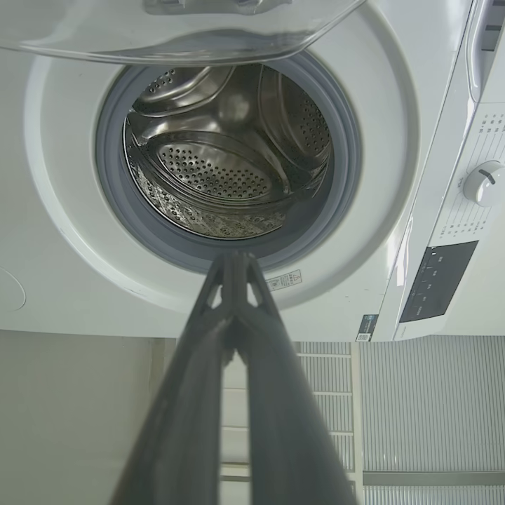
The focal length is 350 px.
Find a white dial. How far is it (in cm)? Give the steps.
Location: (490, 179)
Opposite edges: (477, 203), (501, 163)
Apparent size = sqrt((501 - 477)^2 + (203 - 163)^2) = 47 px
Actual size: about 5.4 cm
Distance = focal length * actual size / apparent size = 350 * 5.4 / 47 = 40.2 cm
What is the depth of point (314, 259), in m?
0.525
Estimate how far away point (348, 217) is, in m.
0.484
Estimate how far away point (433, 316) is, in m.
0.579
